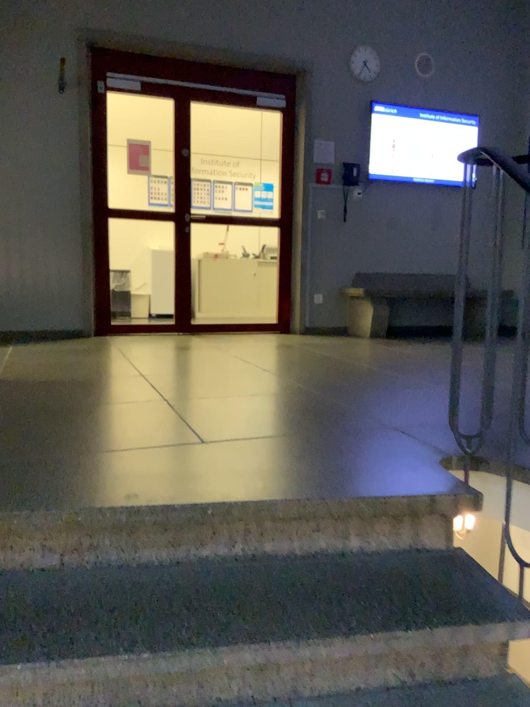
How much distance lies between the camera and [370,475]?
1671 mm

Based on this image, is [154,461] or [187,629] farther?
[154,461]

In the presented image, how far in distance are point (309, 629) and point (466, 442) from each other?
73 centimetres

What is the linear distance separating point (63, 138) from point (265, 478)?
159 inches

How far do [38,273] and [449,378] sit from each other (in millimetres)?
3832

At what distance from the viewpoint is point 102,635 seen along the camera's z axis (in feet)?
3.91

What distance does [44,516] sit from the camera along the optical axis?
4.65 feet

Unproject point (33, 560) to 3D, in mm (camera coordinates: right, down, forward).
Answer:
(-555, 517, 1422)

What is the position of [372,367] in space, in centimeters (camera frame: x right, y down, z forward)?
(67, 13, 364)

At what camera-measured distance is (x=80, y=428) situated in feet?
6.98

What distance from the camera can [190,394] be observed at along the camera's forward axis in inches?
108

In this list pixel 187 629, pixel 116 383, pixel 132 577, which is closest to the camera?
pixel 187 629

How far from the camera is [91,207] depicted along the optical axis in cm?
494

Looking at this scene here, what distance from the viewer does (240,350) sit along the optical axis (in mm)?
4484

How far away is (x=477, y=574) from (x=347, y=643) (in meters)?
0.45

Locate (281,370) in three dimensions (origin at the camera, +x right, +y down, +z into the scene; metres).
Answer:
(0.11, 0.14, 3.52)

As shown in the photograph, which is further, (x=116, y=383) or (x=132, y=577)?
(x=116, y=383)

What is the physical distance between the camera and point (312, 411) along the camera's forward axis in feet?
8.02

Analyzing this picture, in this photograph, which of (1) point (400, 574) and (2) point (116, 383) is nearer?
(1) point (400, 574)

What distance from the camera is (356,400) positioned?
2.68 meters

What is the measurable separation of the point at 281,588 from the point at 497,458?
734mm

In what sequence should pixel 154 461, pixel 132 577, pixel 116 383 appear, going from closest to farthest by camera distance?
pixel 132 577 < pixel 154 461 < pixel 116 383

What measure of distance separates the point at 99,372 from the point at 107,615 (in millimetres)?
2195
